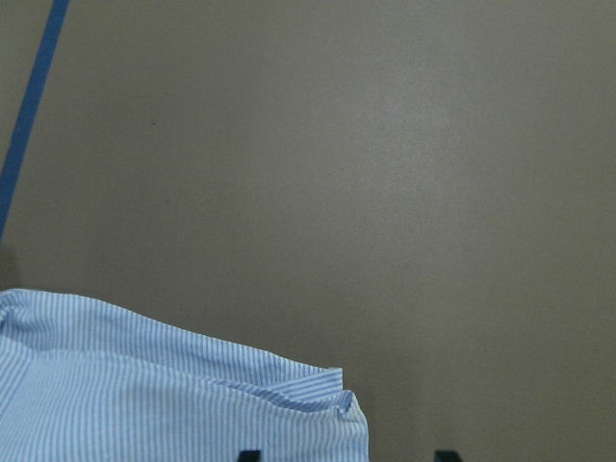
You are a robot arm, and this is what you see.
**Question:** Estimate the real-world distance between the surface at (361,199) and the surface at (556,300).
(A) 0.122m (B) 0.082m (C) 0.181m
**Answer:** A

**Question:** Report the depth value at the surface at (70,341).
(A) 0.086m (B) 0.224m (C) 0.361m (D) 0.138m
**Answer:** B

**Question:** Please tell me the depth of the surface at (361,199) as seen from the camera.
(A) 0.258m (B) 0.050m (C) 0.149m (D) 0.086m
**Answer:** A

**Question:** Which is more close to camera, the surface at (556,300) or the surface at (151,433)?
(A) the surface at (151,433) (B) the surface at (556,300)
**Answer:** A

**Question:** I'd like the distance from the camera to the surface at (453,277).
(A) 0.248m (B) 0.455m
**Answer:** A

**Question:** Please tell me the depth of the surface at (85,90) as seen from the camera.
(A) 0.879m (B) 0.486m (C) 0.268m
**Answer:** C

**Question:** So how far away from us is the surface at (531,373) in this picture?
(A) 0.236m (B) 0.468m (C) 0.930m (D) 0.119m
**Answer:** A

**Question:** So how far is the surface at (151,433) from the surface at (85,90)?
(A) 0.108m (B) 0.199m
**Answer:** B

